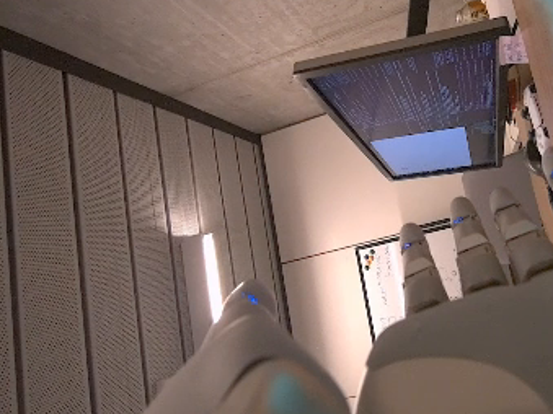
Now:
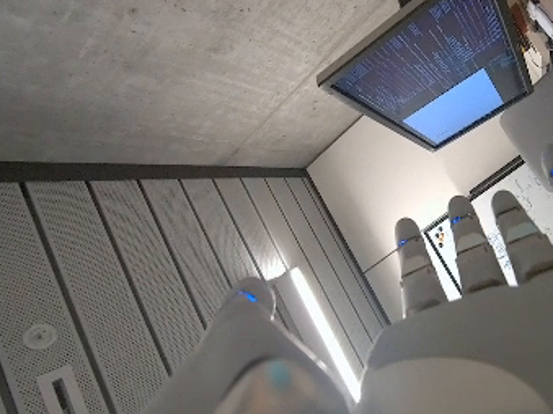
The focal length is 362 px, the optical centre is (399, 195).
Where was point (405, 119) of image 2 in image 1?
[373, 142]
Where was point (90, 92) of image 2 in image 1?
out of view
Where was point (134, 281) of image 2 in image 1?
[12, 181]
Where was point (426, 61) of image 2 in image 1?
[412, 97]
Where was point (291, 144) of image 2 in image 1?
[254, 106]
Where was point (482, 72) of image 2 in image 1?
[461, 130]
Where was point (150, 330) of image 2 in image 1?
[10, 243]
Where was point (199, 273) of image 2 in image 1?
[98, 200]
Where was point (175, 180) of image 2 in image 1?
[110, 90]
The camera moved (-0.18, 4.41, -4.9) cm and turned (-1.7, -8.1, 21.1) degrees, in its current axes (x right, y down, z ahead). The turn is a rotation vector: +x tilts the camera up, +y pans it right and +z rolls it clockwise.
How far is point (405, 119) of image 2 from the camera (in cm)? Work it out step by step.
Same point in image 1: (373, 142)
Lens distortion: small, but non-square pixels can throw off triangulation
Estimated depth ≈ 99.1 cm
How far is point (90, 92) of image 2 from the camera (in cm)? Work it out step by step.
Same point in image 1: out of view, so can't triangulate
Estimated depth ≈ 123.1 cm
